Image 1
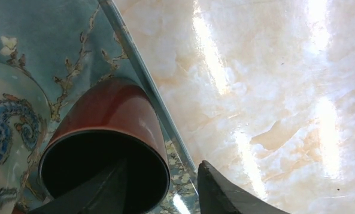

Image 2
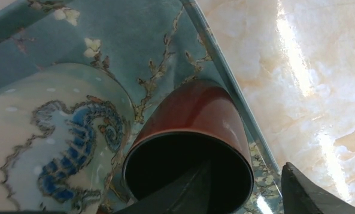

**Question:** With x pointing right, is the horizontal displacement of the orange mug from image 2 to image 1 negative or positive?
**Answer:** negative

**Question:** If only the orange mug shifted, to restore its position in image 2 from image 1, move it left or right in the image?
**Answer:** right

